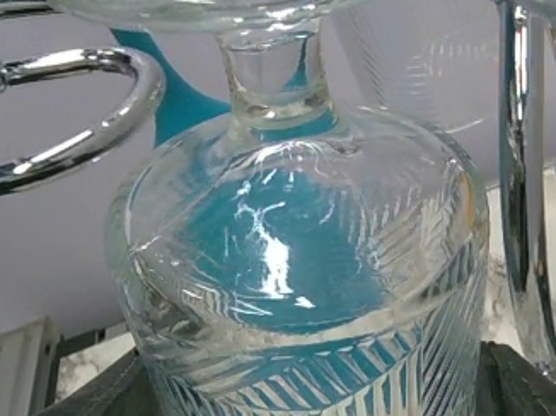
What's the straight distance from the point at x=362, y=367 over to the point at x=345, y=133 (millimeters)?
About 36 mm.
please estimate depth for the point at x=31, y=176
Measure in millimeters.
About 84 mm.
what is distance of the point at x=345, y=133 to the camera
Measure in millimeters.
About 104 mm.
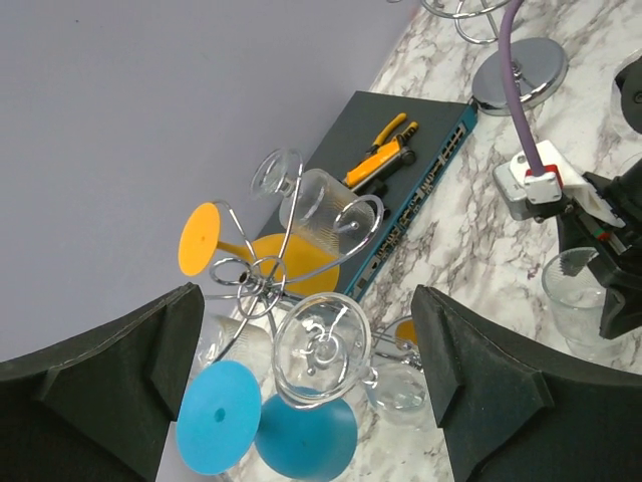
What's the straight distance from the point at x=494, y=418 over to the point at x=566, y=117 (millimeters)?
About 637 mm.
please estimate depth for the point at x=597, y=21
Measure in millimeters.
About 617 mm.
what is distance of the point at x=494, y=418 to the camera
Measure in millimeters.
About 81 mm.
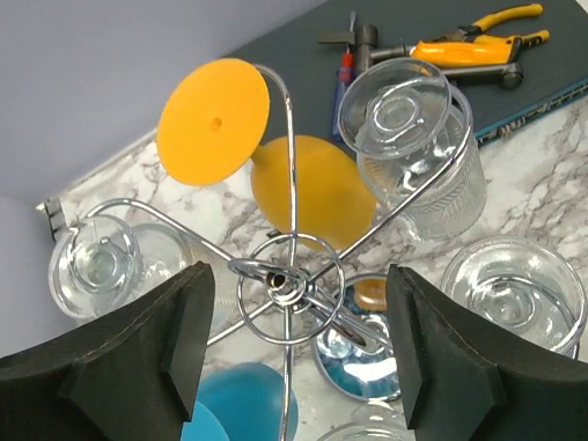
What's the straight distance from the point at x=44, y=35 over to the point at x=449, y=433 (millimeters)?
About 613 mm.
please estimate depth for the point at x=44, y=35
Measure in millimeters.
About 538 mm.
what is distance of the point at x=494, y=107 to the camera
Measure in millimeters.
About 512 mm.
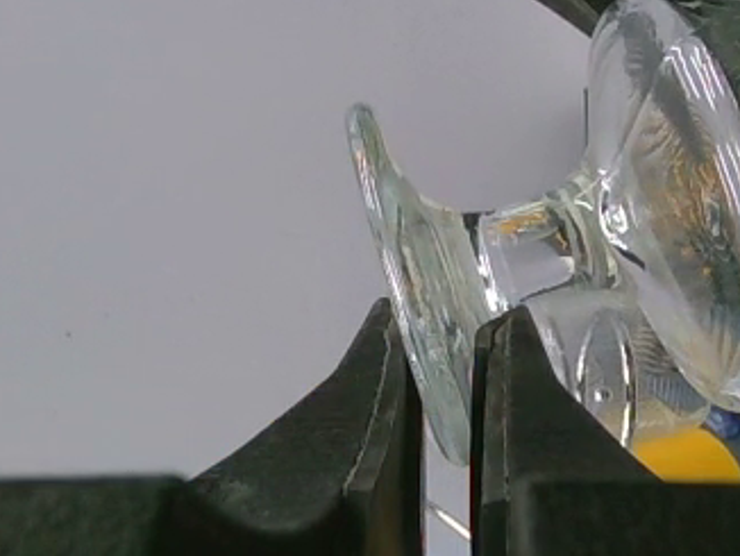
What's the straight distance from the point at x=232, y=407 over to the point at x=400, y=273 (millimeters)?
About 647 mm.
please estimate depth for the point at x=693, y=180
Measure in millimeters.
About 109 mm.
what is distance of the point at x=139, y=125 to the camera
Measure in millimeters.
About 765 mm.
